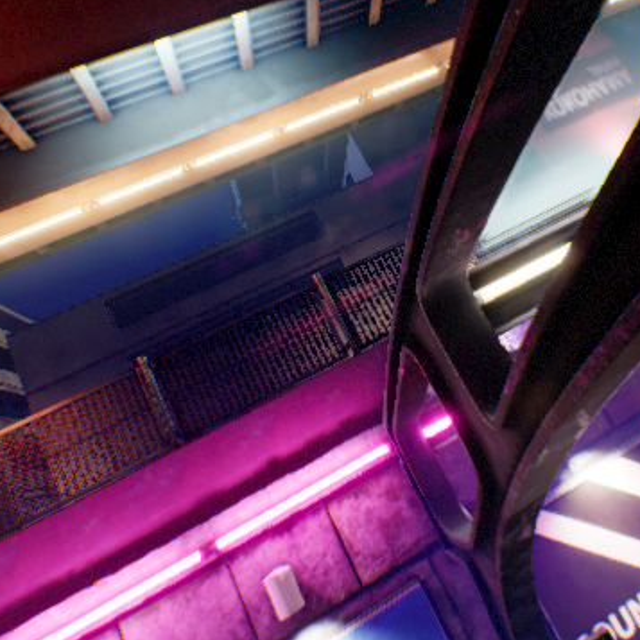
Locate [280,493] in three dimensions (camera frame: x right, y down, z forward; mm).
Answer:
(-403, 1894, 6856)

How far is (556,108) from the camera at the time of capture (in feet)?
107

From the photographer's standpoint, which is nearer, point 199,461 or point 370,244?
point 199,461

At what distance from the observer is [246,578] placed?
6.83 m

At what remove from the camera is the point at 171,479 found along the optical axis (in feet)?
23.3

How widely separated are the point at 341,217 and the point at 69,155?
18.3 meters

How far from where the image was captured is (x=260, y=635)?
671 centimetres

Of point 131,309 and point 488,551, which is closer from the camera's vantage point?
point 488,551

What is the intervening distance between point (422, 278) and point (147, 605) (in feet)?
18.2

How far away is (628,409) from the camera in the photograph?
285 inches

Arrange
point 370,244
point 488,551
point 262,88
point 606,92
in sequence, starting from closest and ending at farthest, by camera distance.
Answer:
1. point 488,551
2. point 262,88
3. point 370,244
4. point 606,92

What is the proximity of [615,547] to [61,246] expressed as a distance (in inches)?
662

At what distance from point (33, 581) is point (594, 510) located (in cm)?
629

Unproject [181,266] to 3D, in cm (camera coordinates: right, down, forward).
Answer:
(-676, -288, 2927)

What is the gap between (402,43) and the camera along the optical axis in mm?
13934

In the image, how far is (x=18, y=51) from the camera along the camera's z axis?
29.6ft

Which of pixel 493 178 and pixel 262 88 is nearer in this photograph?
pixel 493 178

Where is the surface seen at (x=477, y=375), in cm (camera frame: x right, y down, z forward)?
(83, 27, 298)

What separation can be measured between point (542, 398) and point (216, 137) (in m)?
12.7

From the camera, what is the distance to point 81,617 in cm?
659

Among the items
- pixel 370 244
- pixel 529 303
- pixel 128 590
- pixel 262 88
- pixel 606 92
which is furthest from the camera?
pixel 606 92

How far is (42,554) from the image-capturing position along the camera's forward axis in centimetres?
692

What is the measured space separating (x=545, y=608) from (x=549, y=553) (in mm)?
556
